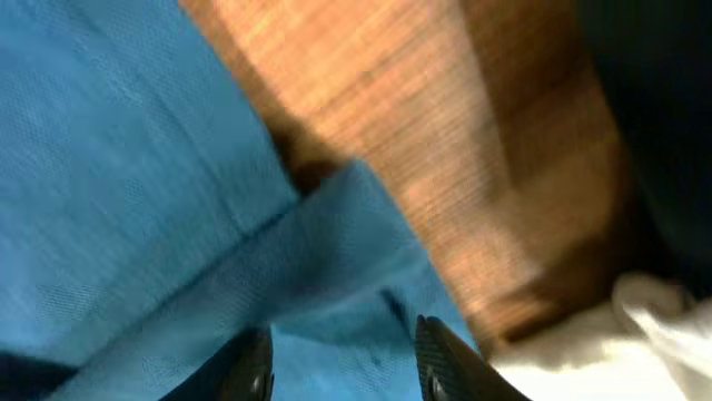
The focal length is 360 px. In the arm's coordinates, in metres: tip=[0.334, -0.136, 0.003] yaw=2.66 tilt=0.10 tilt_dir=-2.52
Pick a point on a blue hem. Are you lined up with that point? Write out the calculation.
Blue hem: at (167, 201)
Where the gripper would land: (350, 308)
Offset right in the image ≈ -0.048 m
Offset up in the image ≈ 0.032 m
Image right, in the arm's axes = (cos(yaw), sin(yaw)) = (cos(2.66), sin(2.66)) = (-0.886, 0.463)
Image up, in the arm's axes = (-sin(yaw), cos(yaw)) = (-0.463, -0.886)
Move = offset right × image right + offset up × image up = -0.048 × (-0.886, 0.463) + 0.032 × (-0.463, -0.886) = (0.028, -0.051) m
New position = tip + move = (0.334, -0.136) + (0.028, -0.051) = (0.362, -0.187) m
Length of the move = √(0.028² + (-0.051)²) = 0.058 m
Lined up (within 0.02 m)? 0.058 ≥ 0.02, so no
